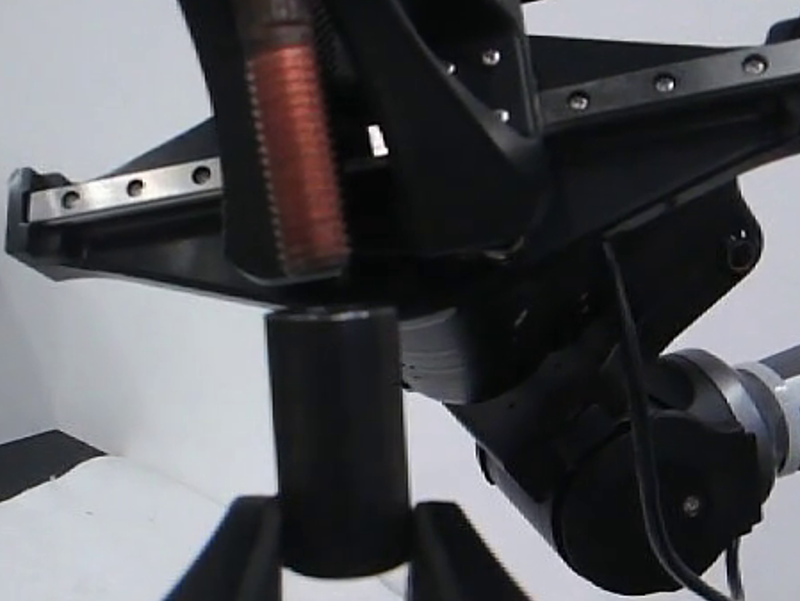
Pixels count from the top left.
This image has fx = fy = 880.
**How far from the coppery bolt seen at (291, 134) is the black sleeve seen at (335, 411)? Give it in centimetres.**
3.6cm

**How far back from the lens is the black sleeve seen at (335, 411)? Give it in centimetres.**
11.0cm

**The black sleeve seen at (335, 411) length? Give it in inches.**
1.3in

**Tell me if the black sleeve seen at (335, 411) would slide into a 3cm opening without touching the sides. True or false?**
true

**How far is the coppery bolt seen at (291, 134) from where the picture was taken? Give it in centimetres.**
11.5cm

